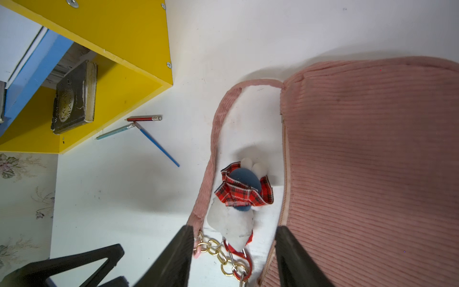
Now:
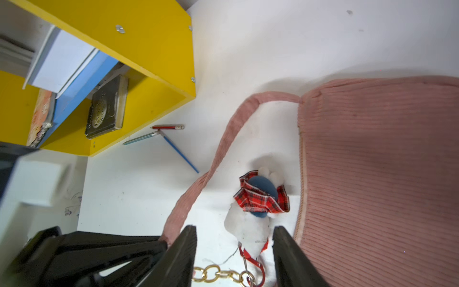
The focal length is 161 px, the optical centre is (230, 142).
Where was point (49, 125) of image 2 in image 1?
[1, 120]
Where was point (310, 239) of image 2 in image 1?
[294, 229]
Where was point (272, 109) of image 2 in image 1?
[254, 96]
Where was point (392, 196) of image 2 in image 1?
[373, 182]
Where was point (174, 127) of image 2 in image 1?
[151, 118]
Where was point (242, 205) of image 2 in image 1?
[224, 200]
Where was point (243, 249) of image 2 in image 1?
[228, 243]
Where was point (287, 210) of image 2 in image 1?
[271, 202]
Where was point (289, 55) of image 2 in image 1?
[271, 37]
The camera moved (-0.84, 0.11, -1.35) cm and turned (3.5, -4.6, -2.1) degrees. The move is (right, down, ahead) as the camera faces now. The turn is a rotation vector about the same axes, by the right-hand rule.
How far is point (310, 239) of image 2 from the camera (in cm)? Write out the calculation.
Match in image 1: (294, 229)
Lens distortion: small, but non-square pixels can throw off triangulation
Depth ≈ 16.2 cm
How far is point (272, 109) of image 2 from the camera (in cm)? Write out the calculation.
Match in image 1: (254, 96)
Lens distortion: small
Corrected for the turn = (254, 96) rotated by (-3.5, 4.6, 2.1) degrees = (268, 107)
Disparity in x = 268 − 272 = -4 px, too small to triangulate
Depth ≈ 22.6 cm
